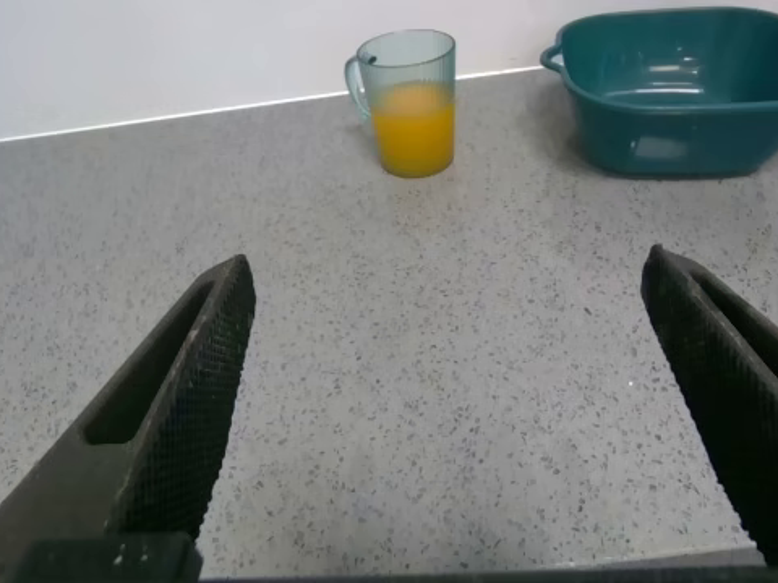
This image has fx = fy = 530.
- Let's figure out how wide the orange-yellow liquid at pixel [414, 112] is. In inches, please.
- 2.7 inches
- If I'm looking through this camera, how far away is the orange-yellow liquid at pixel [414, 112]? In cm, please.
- 44.2 centimeters
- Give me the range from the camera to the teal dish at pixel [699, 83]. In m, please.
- 0.526 meters
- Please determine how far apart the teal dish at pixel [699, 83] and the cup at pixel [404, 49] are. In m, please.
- 0.303 meters
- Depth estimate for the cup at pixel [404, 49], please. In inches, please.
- 18.7 inches
